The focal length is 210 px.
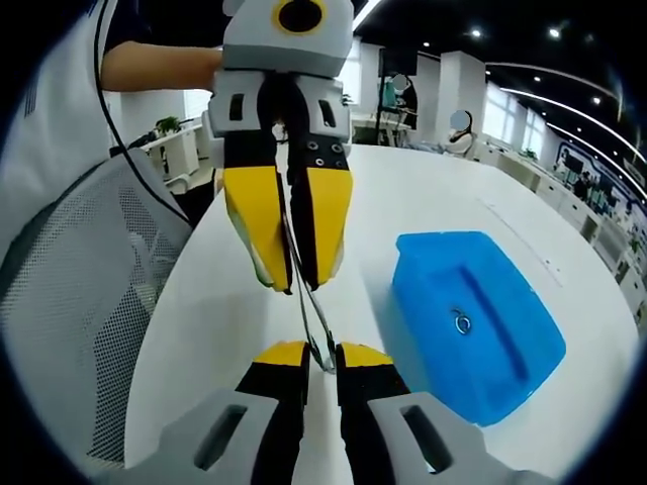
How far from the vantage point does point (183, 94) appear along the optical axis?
279.2cm

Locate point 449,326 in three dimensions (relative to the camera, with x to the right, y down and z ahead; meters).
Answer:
(0.077, 0.049, 0.110)

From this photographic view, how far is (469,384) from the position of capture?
82mm

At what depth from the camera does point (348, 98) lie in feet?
8.90

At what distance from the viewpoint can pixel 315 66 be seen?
9.7 cm

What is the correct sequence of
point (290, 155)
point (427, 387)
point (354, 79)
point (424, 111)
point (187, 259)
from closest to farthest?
point (290, 155) → point (427, 387) → point (187, 259) → point (354, 79) → point (424, 111)

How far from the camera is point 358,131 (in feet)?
6.93

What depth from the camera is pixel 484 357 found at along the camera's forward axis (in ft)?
0.43

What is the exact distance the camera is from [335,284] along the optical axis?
204 mm

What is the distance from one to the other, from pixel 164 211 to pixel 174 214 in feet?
0.06

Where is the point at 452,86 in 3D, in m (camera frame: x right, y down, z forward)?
(2.322, -2.942, 2.539)

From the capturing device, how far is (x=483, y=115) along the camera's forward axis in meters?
2.78

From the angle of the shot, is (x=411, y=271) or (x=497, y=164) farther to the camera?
(x=497, y=164)

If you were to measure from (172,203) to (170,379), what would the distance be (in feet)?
0.76

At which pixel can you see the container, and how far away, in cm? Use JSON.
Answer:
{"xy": [504, 302], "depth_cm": 15.5}

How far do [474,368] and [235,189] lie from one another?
20.6cm

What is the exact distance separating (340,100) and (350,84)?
14.106 feet

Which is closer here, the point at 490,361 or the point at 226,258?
the point at 490,361
